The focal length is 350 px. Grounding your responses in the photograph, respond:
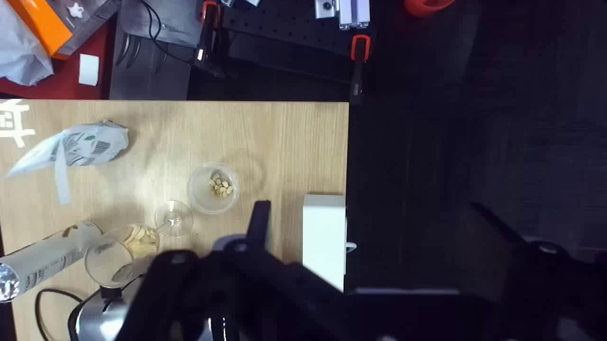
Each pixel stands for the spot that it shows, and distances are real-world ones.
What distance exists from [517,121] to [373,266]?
2.683ft

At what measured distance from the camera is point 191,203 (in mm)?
693

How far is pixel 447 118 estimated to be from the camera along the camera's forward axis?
4.498 ft

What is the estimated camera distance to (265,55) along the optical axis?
0.641 meters

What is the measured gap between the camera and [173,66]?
123.3 centimetres

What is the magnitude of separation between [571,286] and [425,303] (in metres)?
0.055

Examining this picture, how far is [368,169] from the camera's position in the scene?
1.422 m

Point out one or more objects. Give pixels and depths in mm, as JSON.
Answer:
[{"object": "printed tube", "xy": [51, 258], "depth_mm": 603}, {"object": "white box", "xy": [325, 242], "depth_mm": 626}, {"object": "sachet", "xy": [97, 146], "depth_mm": 606}]

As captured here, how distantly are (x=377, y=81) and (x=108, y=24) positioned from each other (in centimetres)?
92.0

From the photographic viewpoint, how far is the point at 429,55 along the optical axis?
1.335 meters

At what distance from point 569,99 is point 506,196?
0.433 m

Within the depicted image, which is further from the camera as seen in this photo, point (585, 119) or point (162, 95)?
point (585, 119)

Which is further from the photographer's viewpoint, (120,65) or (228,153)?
(120,65)

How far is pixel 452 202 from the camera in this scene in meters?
1.425

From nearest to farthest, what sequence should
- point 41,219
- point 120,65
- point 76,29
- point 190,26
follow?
point 190,26 → point 41,219 → point 76,29 → point 120,65

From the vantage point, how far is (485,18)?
1302 millimetres

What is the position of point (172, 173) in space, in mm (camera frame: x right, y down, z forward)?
(-257, 2, 683)

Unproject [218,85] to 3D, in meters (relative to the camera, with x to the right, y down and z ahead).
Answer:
(-0.342, -0.351, 1.394)
